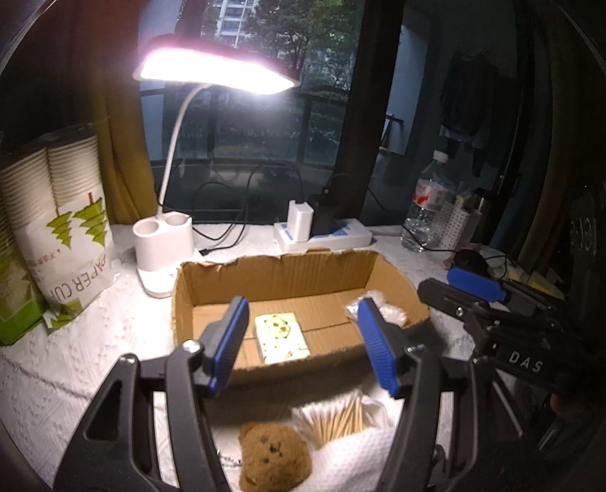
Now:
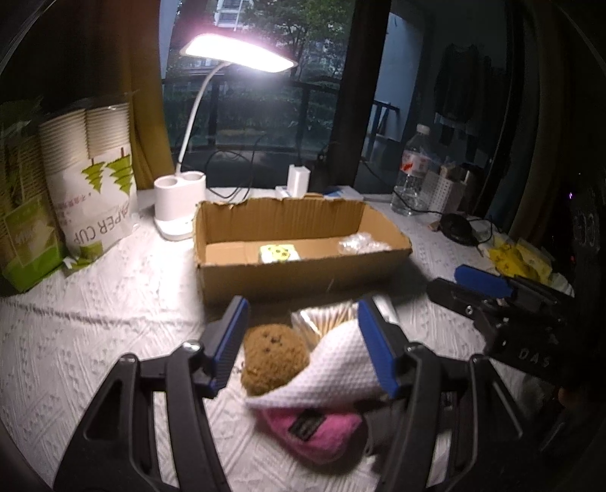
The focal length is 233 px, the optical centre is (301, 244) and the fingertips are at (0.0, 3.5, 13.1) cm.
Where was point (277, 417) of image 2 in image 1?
out of view
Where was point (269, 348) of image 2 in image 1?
[268, 459]
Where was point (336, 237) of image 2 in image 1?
[343, 293]
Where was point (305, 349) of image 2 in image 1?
[308, 453]
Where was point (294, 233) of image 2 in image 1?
[295, 290]
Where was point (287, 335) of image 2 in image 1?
[287, 443]
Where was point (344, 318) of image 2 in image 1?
[351, 414]
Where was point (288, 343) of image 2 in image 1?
[289, 453]
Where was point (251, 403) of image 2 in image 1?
out of view
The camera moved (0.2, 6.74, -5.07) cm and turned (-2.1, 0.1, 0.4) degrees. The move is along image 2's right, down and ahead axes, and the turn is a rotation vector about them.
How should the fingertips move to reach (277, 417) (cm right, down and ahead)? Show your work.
Match in image 1: out of view, so can't triangulate
Estimated depth ≈ 12.7 cm
Right of the camera ≈ -1.6 cm
Down from the camera ≈ 12.0 cm
Offset = (right, down, depth) − fingertips = (-1.6, 12.0, 12.7) − (0.0, 3.5, 13.1) = (-1.6, 8.5, -0.4) cm
Between the fingers? no
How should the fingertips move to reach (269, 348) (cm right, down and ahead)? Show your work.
Match in image 1: (268, 459)
Lens distortion: too large to triangulate
Estimated depth ≈ 16.7 cm
Right of the camera ≈ -2.5 cm
Down from the camera ≈ 8.1 cm
Offset = (right, down, depth) − fingertips = (-2.5, 8.1, 16.7) − (0.0, 3.5, 13.1) = (-2.5, 4.6, 3.6) cm
Between the fingers? no
